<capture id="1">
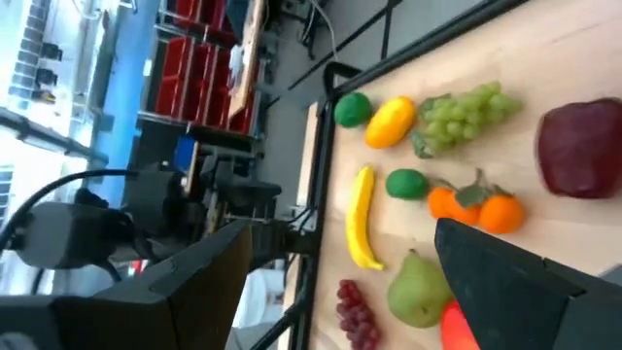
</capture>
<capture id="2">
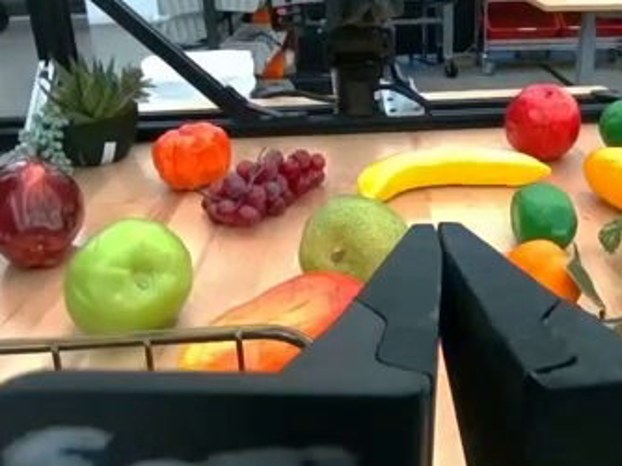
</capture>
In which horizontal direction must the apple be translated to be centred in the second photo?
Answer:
right
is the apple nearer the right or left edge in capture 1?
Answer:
right
